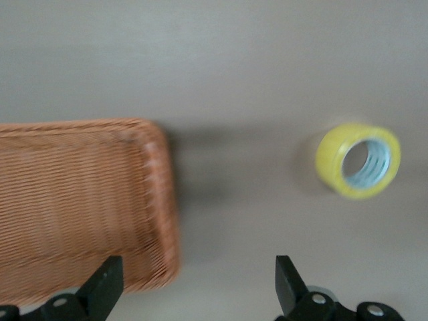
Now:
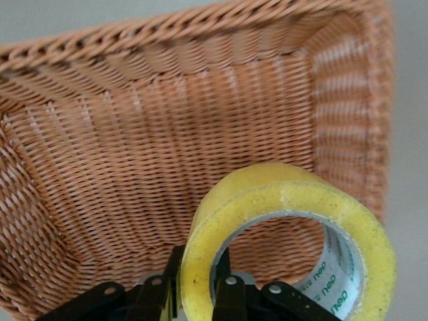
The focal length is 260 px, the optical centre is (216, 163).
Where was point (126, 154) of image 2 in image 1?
[13, 191]
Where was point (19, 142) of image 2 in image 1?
out of view
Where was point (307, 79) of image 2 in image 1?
[139, 158]
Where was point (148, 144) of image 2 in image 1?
[30, 187]
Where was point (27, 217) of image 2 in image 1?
out of view
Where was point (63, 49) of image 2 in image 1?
out of view
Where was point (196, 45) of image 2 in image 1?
[53, 137]
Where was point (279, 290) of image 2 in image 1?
on the gripper
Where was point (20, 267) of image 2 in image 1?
out of view
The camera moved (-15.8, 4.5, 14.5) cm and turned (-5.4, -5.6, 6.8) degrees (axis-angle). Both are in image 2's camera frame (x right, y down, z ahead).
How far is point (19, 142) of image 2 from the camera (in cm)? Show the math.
In image 1: out of view, so can't triangulate
Depth by eye: about 23.0 cm
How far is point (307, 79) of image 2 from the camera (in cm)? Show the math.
In image 1: (139, 158)
Lens distortion: small
With the camera's turn undone = (139, 158) rotated by (5.4, 5.6, -6.8) degrees = (164, 141)
Disparity in x = 164 - 307 = -143 px
Pixels from centre = 164 - 216 = -52 px
Depth = (focal length * move right - pixels from centre * move ahead) / disparity = (260 * (-15.8) - (-52) * 14.5) / (-143) = (-4108 - (-754)) / (-143) = -3354 / (-143) = 23.5 cm
